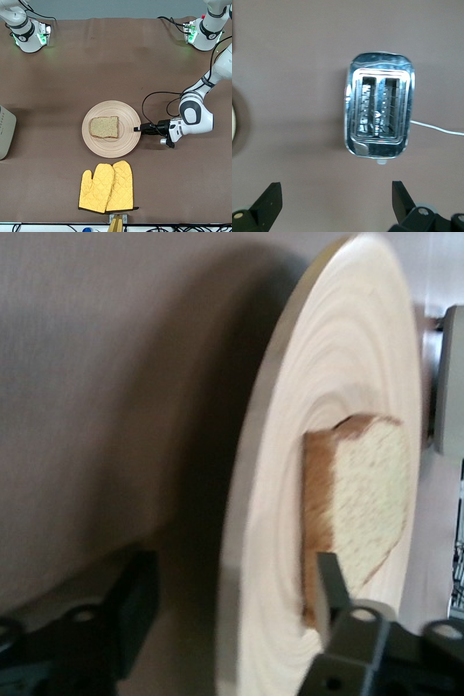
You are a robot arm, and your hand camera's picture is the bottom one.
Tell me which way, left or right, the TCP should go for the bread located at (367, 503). Right.
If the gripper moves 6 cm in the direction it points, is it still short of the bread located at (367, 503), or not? Yes.
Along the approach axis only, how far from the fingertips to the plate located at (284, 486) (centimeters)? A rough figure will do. About 7 cm.
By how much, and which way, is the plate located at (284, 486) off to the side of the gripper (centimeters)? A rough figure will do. Right by 2 cm.
